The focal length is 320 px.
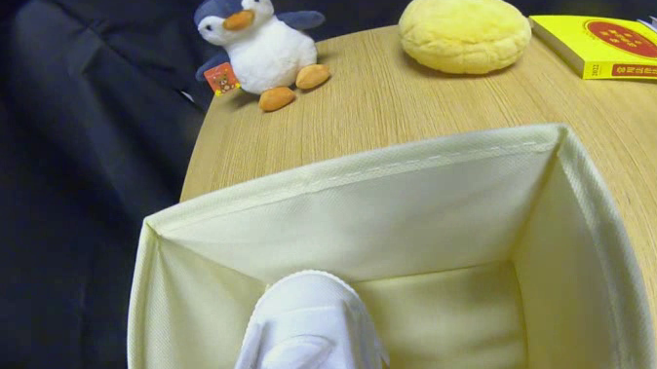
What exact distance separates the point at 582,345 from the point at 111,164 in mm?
922

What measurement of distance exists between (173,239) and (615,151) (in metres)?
0.42

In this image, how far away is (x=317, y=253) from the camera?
199mm

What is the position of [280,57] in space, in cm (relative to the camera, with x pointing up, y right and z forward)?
(20.2, -6.9, 40.5)

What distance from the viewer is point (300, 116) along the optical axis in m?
0.43

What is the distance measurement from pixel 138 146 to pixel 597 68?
3.167 feet

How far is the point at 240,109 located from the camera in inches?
19.84

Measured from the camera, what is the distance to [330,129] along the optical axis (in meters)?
0.40

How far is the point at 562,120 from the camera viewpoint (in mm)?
290

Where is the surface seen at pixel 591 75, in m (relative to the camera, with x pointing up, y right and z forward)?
(0.201, 0.330, 0.298)

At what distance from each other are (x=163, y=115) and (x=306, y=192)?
81.5 centimetres

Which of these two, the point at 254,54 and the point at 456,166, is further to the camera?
the point at 254,54

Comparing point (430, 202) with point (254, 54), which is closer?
point (430, 202)

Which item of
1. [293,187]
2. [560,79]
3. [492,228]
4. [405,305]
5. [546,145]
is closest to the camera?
[546,145]

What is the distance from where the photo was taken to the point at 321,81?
447 millimetres

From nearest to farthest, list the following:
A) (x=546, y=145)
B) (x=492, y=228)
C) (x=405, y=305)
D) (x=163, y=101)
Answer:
1. (x=546, y=145)
2. (x=492, y=228)
3. (x=405, y=305)
4. (x=163, y=101)

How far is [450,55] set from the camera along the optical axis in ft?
1.08

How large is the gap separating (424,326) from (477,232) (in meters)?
0.11

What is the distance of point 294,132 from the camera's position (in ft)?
1.38

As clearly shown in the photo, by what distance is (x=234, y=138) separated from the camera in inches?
18.50

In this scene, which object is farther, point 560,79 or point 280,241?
point 560,79

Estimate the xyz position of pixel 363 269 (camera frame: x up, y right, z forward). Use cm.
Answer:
(-7.1, 2.5, 22.7)

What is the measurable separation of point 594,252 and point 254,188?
0.14 m
